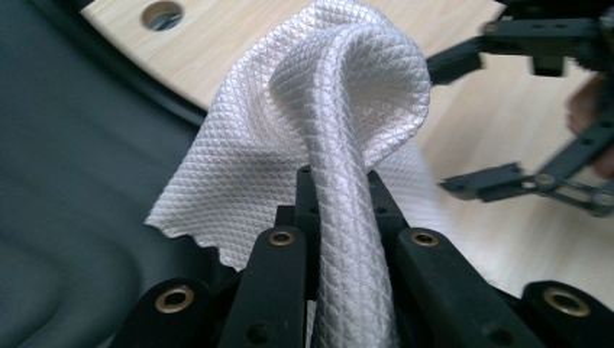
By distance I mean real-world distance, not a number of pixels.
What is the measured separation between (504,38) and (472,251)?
168mm

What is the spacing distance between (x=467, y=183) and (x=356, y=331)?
0.128 metres

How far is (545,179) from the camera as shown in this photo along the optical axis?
0.485 ft

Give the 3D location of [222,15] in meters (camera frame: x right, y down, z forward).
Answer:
(-0.098, -0.186, 0.365)

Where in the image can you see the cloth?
(341, 131)

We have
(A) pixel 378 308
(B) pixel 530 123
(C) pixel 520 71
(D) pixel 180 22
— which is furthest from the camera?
(D) pixel 180 22

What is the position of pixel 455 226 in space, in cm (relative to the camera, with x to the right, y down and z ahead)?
(12.8, 4.5, 26.9)

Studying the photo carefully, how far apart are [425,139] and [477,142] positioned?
5.0cm

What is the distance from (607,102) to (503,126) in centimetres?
16.8

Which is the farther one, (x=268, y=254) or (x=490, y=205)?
(x=490, y=205)

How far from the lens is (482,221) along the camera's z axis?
27.1cm

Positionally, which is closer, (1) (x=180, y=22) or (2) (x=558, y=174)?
(2) (x=558, y=174)

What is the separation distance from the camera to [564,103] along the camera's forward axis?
1.043 feet

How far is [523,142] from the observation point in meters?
0.300

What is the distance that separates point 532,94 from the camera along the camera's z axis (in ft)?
1.057

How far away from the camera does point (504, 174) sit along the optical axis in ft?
0.517

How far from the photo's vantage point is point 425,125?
12.09 inches

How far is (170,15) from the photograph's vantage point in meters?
0.374
